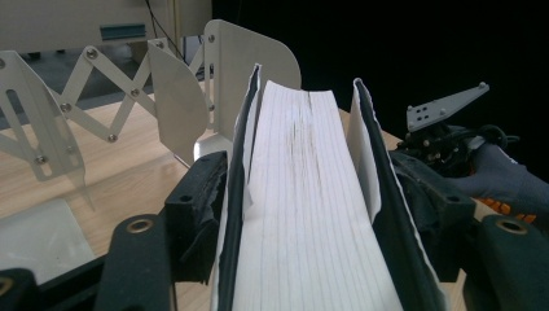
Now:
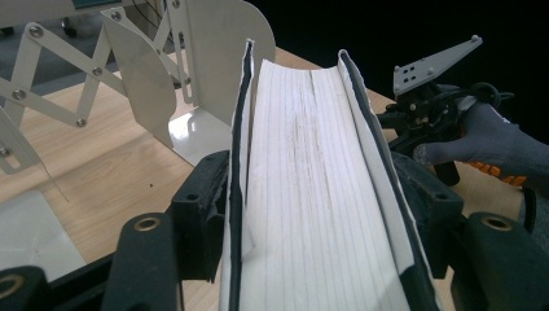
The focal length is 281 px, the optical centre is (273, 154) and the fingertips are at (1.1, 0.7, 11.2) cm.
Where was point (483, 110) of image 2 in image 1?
[491, 151]
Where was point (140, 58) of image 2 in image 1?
[173, 84]
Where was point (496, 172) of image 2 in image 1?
[506, 210]
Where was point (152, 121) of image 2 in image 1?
[175, 142]
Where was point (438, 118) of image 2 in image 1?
[449, 155]
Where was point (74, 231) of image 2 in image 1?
[95, 240]
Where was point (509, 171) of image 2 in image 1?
[519, 209]
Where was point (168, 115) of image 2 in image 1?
[196, 137]
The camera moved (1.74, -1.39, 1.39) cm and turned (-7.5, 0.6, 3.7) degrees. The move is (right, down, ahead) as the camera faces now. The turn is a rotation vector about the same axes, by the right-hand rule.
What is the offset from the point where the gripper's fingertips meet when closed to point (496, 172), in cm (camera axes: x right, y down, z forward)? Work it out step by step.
Same point in image 1: (506, 210)
Lens distortion: small
Without the rotation = (506, 210) rotated by (7.5, -0.6, -3.7) degrees = (500, 158)
Shift in y = 158 − 172 = -14 px
Pixels from centre = 158 − 154 = 4 px
Depth = (focal length × move down − pixels from centre × move ahead) ÷ shift = (281 × (-1.39) − 4 × 1.39) ÷ (-14) = (-390.59 − 5.56) ÷ (-14) = -396.15 ÷ (-14) = 28.3 cm
Right of the camera ≈ 22.7 cm
Down from the camera ≈ 1.8 cm
From the fingertips = (right, down, depth) − fingertips = (22.7, 1.8, 28.3) − (1.1, 0.7, 11.2) = (21.6, 1.1, 17.1) cm
If I closed now, would that point be between the fingertips? no
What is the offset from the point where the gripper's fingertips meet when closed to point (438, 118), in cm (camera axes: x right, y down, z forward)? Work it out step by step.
Same point in image 1: (449, 155)
Lens distortion: small
Without the rotation = (449, 155) rotated by (7.5, -0.6, -3.7) degrees = (445, 107)
Shift in y = 107 − 118 = -11 px
Pixels from centre = 107 − 154 = -47 px
Depth = (focal length × move down − pixels from centre × move ahead) ÷ shift = (281 × (-1.39) − (-47) × 1.39) ÷ (-11) = (-390.59 − (-65.33)) ÷ (-11) = -325.26 ÷ (-11) = 29.6 cm
Right of the camera ≈ 17.5 cm
Down from the camera ≈ -3.9 cm
From the fingertips = (right, down, depth) − fingertips = (17.5, -3.9, 29.6) − (1.1, 0.7, 11.2) = (16.4, -4.6, 18.4) cm
If I closed now, would that point be between the fingertips? no
